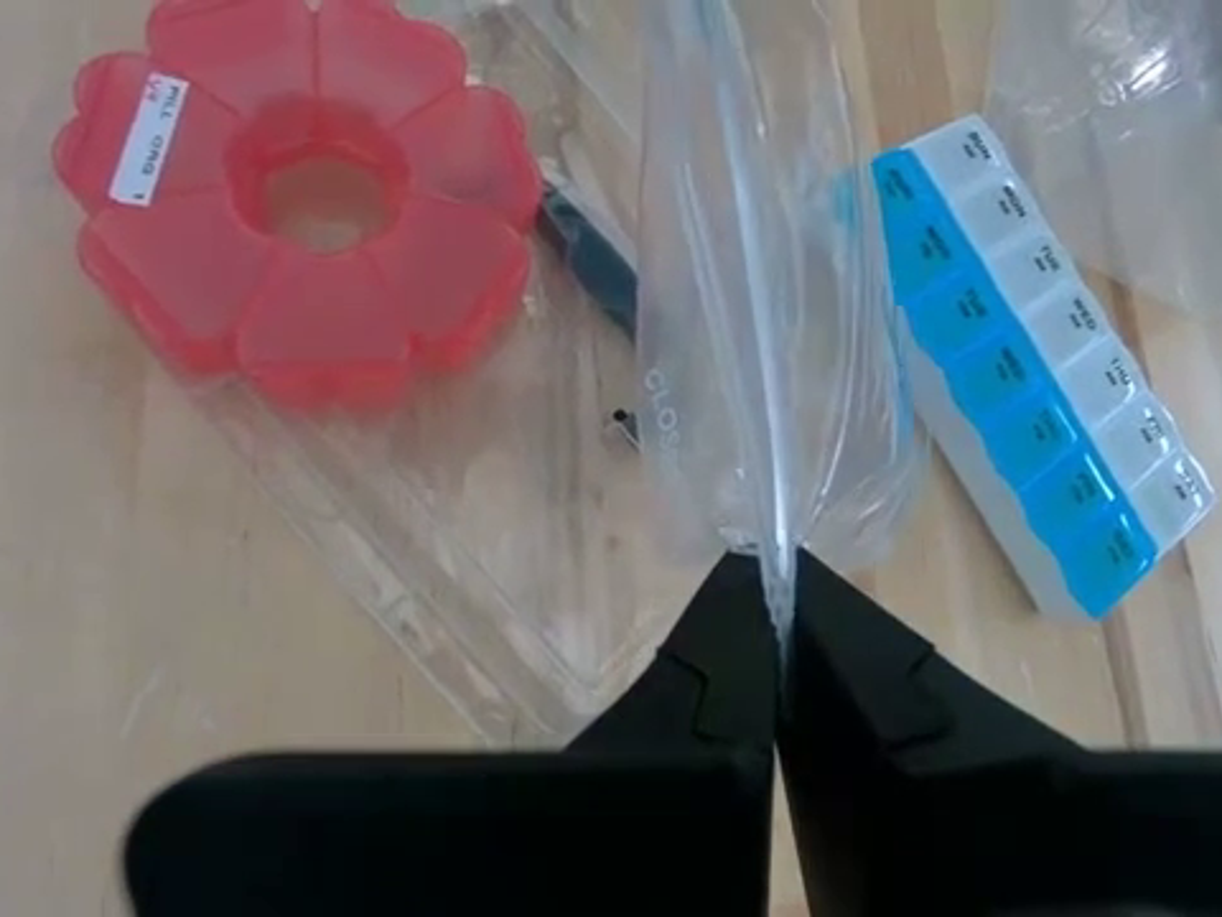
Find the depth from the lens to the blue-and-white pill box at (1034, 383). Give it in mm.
312 mm.

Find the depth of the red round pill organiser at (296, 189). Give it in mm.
250 mm.

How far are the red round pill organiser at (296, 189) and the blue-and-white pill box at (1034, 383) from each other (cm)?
26 cm.

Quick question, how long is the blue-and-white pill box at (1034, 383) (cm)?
19 cm.

